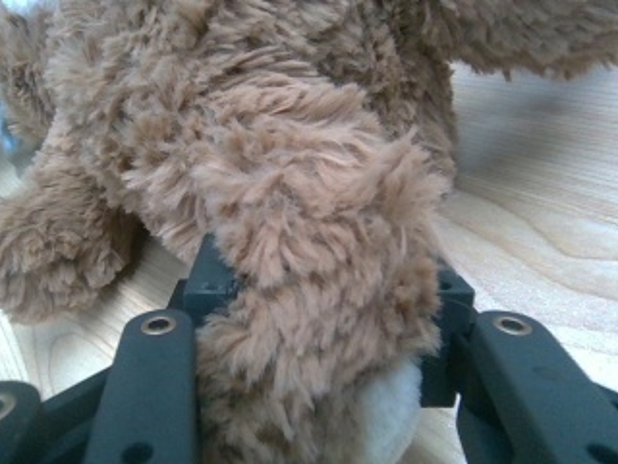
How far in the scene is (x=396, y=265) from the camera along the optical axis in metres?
0.072

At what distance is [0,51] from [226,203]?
18.3 centimetres

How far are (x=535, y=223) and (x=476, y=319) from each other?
0.261ft

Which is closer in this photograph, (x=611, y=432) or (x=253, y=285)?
(x=611, y=432)

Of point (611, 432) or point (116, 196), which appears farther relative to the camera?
point (116, 196)

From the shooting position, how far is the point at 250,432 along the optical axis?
66 millimetres

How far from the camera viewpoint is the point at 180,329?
0.069 m

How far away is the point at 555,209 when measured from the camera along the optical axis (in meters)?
0.141

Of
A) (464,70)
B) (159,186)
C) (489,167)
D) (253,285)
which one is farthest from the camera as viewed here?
(464,70)

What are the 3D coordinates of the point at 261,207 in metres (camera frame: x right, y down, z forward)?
(-0.009, -0.004, 0.076)

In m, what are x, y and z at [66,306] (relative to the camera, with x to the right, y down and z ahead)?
(-0.098, 0.030, 0.162)

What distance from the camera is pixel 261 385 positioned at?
0.218 ft

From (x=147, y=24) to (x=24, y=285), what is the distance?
0.342 ft

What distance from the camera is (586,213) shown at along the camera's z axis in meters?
0.137

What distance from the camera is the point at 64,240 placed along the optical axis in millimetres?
149

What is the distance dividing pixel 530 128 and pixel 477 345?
125 millimetres

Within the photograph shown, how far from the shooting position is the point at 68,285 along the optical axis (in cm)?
15.8
